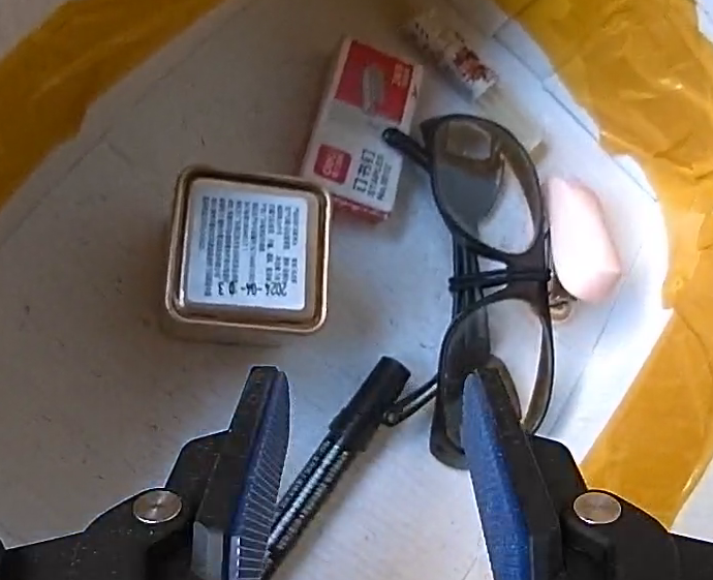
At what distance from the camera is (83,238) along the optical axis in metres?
0.212

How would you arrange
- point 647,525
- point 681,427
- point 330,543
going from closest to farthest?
point 647,525 < point 681,427 < point 330,543

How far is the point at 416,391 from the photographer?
24.1 centimetres

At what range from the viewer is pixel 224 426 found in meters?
0.219

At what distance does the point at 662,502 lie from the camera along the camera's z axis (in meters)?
0.180

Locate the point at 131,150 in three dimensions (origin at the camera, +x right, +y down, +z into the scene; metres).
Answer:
(-0.084, -0.050, 0.223)

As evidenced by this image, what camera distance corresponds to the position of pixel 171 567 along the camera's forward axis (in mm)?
75

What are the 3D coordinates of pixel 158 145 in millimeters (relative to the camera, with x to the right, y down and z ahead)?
(-75, -53, 227)

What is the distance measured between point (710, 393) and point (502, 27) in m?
0.187

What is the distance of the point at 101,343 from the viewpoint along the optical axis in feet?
0.685

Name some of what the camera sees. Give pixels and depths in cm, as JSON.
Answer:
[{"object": "square tin", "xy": [250, 250], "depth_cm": 18.2}, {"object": "red-and-white staple box", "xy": [364, 121], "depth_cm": 24.1}, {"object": "pink stapler", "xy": [586, 240], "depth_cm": 24.2}, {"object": "small wrapped pack", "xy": [452, 49], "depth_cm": 26.8}, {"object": "black marker", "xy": [343, 457], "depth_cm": 22.4}]

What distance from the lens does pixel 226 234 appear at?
0.180 metres

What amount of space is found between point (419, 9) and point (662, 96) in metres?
0.120

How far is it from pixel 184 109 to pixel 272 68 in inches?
1.61

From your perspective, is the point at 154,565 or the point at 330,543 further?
the point at 330,543

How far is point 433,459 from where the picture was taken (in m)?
0.243

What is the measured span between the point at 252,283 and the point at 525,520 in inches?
4.68

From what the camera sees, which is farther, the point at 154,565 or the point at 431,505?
the point at 431,505
